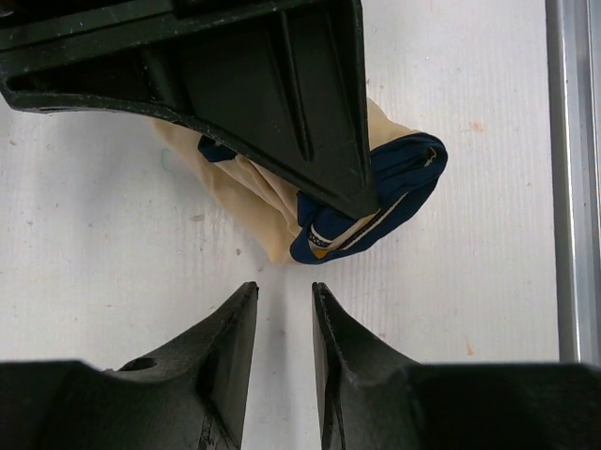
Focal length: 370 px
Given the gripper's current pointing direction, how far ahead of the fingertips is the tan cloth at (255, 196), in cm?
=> approximately 4.9 centimetres
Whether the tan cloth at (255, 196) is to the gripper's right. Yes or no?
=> no
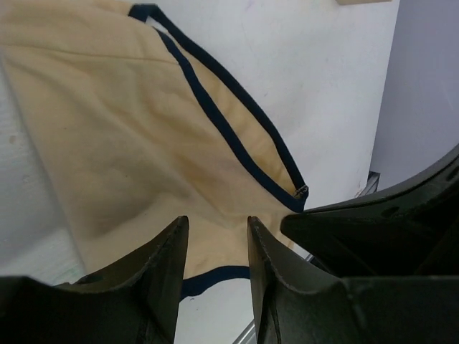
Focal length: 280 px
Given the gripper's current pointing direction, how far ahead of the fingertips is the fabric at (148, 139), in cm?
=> approximately 5.0 centimetres
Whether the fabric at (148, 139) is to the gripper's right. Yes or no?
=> no
